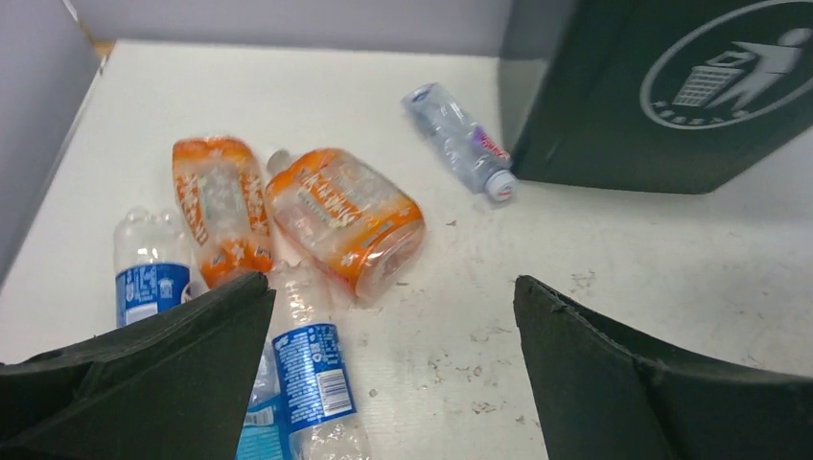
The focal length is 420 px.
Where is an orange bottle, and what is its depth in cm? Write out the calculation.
Position in the image: (342, 213)
Opposite edges: (306, 251), (372, 169)
Apparent size = √((372 - 306)² + (251 - 169)²) = 105 px
Actual size ≈ 10.6 cm
Distance = focal length · actual size / apparent size = 420 · 10.6 / 105 = 42.4 cm
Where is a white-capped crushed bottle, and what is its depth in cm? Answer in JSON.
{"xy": [153, 256], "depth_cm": 37.6}
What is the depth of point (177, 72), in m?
0.551
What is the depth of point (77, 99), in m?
0.546
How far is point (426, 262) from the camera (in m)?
0.442
